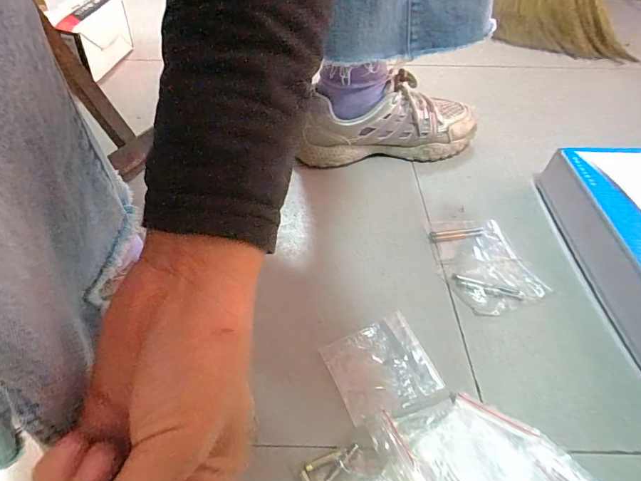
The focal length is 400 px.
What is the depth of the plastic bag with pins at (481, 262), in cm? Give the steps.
Endpoints: (440, 222), (512, 310)
Actual size ≈ 11.7 cm
Apparent size = √((512 − 440)² + (310 − 222)²) = 114 px
Distance = focal length × actual size ÷ apparent size = 400 × 11.7 ÷ 114 = 41.1 cm
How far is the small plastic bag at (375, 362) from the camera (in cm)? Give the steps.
Endpoints: (338, 390), (423, 348)
Actual size ≈ 8.0 cm
Apparent size = √((423 − 338)² + (390 − 348)²) = 95 px
Distance = focal length × actual size ÷ apparent size = 400 × 8.0 ÷ 95 = 33.7 cm
